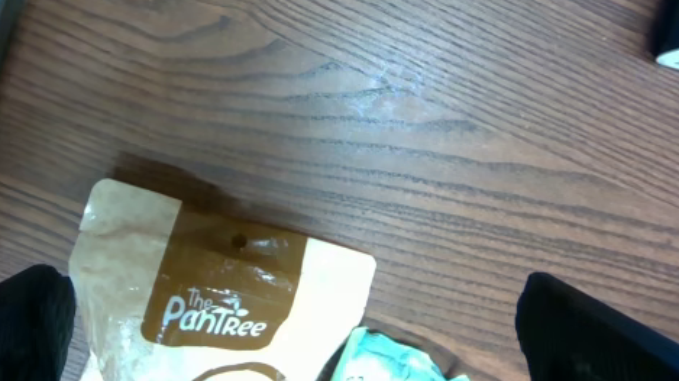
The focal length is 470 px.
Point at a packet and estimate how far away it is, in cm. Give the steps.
Pixel: (222, 299)
Endpoints: (69, 271), (336, 348)
Size in pixels = √((336 − 69)² + (348 − 271)²) = 278 px
True size ≈ 14.3 cm
Depth = focal length × true size ÷ size in pixels = 470 × 14.3 ÷ 278 = 24.2 cm
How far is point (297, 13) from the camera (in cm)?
24.8
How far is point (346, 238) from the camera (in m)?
0.263
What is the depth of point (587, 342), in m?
0.074
